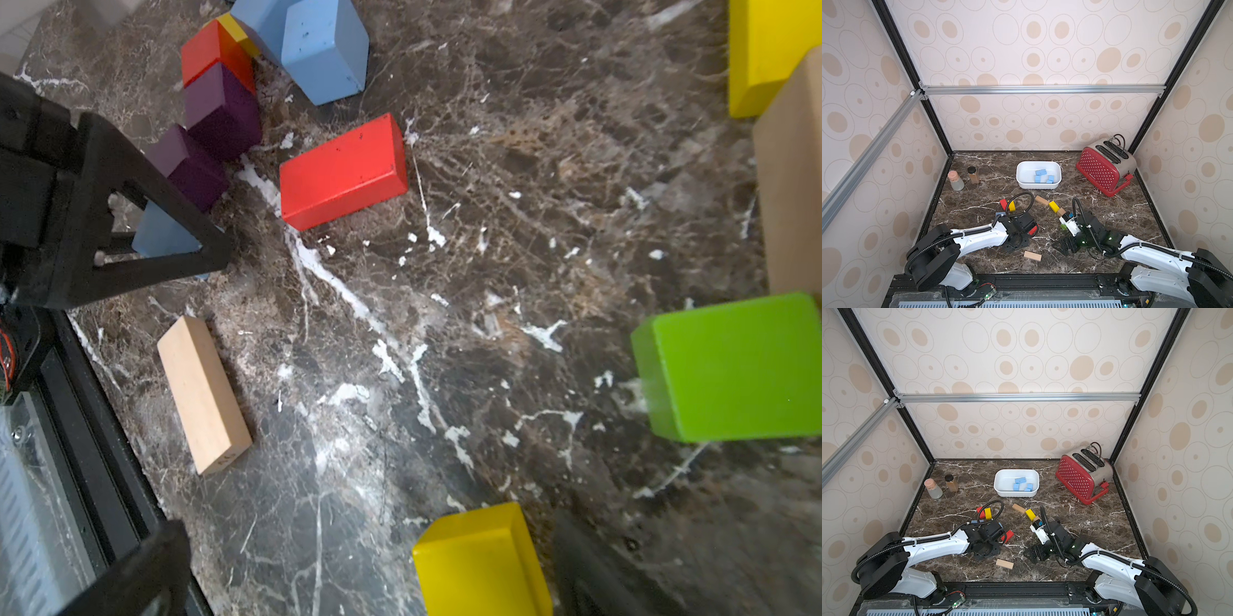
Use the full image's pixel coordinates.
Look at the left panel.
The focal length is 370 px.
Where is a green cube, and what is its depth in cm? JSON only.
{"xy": [740, 365], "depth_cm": 8.5}
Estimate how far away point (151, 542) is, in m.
0.083
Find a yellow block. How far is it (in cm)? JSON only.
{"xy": [483, 582], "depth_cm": 10.1}
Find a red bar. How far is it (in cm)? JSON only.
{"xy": [340, 171], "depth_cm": 16.6}
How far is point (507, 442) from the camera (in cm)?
13.2
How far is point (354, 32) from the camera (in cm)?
17.6
